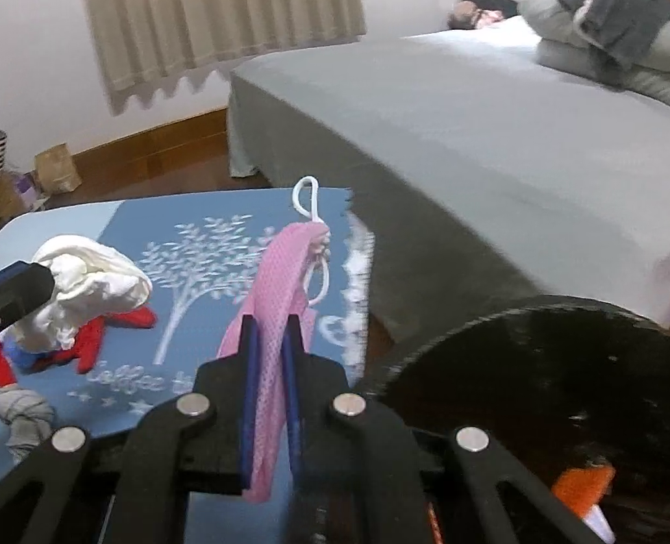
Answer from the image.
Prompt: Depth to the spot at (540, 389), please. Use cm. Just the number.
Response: 30.3

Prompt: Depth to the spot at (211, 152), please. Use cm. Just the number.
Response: 205.5

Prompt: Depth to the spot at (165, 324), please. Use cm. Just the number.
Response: 34.3

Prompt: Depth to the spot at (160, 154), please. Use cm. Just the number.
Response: 204.1

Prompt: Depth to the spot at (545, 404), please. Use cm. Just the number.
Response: 30.6

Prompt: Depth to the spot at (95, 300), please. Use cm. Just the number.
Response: 15.4

